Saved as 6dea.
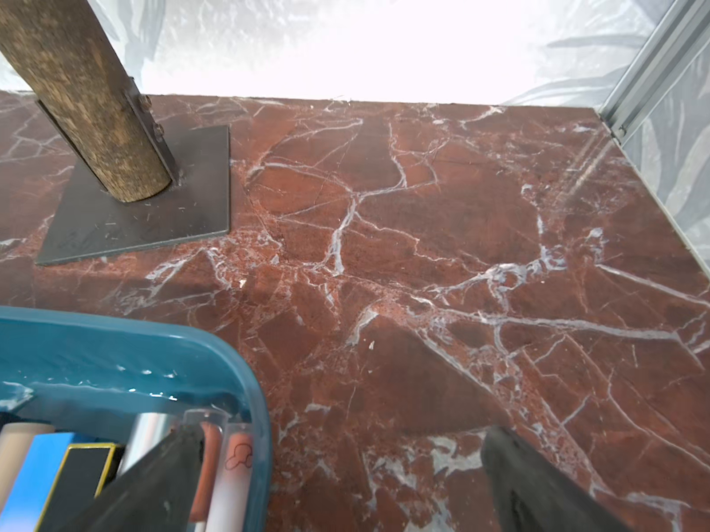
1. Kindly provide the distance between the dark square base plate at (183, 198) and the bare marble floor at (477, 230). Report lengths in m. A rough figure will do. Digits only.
0.25
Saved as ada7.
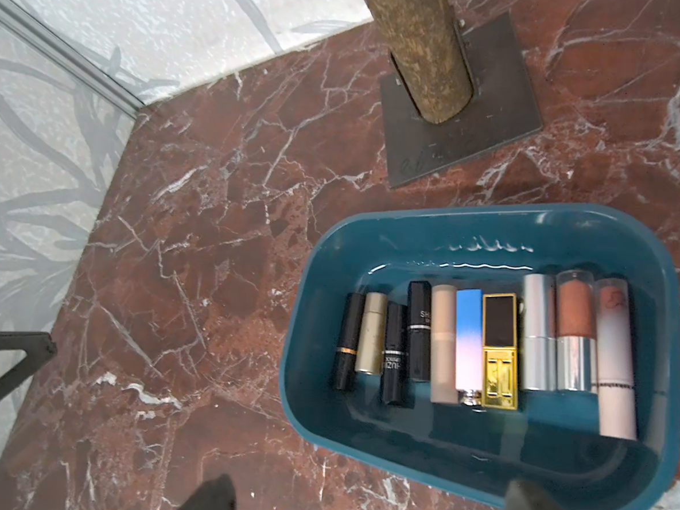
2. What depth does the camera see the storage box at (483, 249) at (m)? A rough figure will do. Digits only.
0.29
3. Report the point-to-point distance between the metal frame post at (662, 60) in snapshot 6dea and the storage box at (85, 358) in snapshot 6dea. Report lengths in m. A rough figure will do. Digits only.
0.56
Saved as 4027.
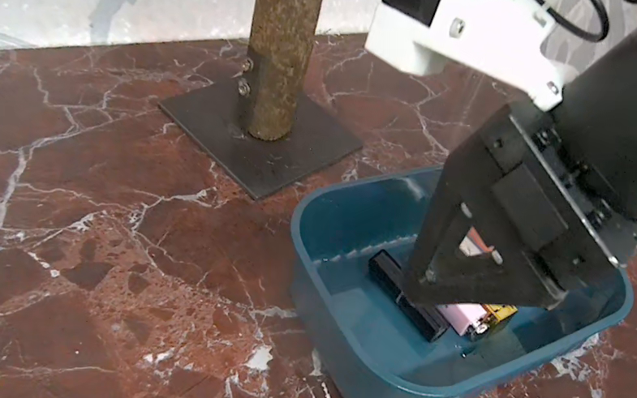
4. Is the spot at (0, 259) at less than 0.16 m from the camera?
No.
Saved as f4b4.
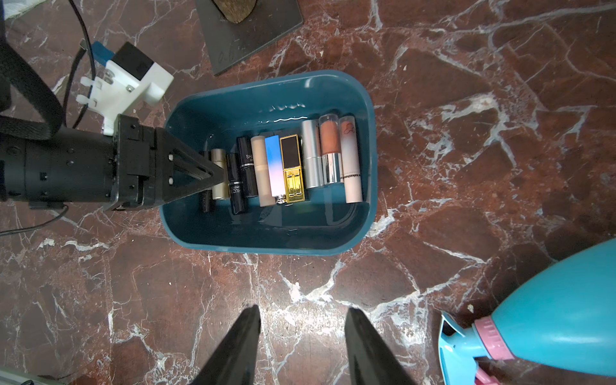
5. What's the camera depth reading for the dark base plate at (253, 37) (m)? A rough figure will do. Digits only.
0.30
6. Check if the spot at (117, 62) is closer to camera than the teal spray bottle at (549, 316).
No.
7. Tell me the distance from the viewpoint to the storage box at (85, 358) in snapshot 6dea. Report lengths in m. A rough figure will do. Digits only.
0.15
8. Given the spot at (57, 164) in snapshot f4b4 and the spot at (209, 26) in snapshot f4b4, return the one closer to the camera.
spot at (57, 164) in snapshot f4b4
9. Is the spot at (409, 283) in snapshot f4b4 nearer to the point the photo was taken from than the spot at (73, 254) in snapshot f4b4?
Yes.
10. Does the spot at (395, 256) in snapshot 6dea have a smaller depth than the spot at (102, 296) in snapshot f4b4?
Yes.
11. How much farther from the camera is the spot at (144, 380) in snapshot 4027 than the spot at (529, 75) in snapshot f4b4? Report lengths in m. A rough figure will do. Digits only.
0.11
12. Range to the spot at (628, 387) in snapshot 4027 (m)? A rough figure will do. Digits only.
0.42
